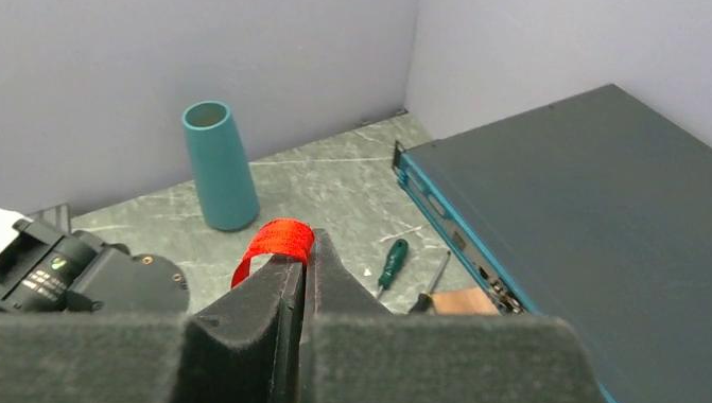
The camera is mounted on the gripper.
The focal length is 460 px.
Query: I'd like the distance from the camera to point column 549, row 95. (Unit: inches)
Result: Around 25.8 inches.
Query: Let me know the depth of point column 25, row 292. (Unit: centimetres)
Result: Roughly 27.8 centimetres.
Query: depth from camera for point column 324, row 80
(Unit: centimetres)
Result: About 88.7 centimetres from the camera.
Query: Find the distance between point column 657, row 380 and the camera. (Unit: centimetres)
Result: About 32.0 centimetres.
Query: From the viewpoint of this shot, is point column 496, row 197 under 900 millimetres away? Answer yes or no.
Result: Yes
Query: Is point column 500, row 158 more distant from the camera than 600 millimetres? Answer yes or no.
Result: No
